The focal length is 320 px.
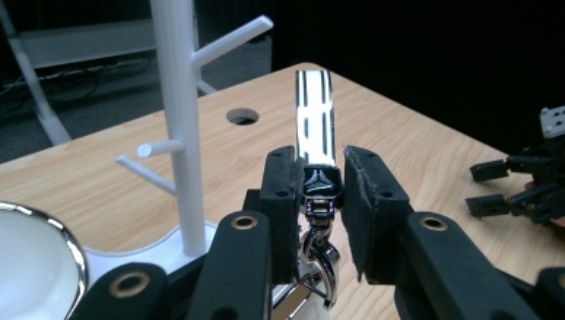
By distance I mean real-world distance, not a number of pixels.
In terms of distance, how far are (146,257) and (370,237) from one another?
0.253 m

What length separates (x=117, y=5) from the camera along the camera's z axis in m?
1.652

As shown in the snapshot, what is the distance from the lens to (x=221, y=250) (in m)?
0.062

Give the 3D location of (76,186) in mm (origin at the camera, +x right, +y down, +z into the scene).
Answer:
(-224, 29, 348)

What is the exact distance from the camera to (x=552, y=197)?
30.2 cm

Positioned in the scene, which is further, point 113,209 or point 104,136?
point 104,136

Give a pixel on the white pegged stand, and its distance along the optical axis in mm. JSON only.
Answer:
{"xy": [178, 119], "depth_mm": 191}

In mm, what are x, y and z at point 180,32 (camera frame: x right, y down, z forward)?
(-52, -65, 161)

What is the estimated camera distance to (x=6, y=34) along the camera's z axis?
1200 millimetres

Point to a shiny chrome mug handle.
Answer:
(313, 126)

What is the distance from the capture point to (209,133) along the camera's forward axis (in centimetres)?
44.3

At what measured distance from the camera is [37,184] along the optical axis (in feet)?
1.131

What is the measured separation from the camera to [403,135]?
48.9 centimetres

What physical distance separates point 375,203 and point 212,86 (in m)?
1.883

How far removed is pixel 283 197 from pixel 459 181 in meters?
0.411

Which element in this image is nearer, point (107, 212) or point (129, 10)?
point (107, 212)

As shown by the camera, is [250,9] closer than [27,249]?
No

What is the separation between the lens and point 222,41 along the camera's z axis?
0.550ft

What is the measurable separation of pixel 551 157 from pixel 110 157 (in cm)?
51.7
